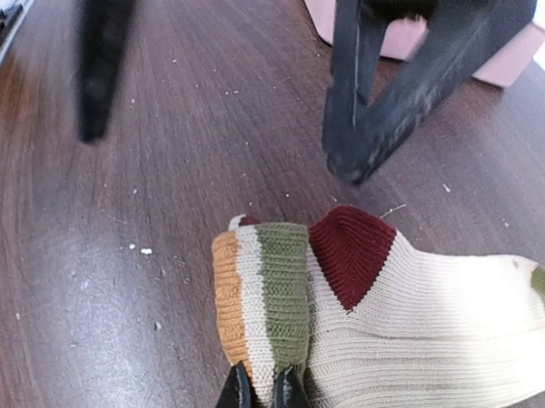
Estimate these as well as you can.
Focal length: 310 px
* **forward distance from the fingertips along the gripper's axis to the striped sock at 422,336:** 1.7 centimetres
* **sideways move to the striped sock at 422,336:** right 6.7 centimetres
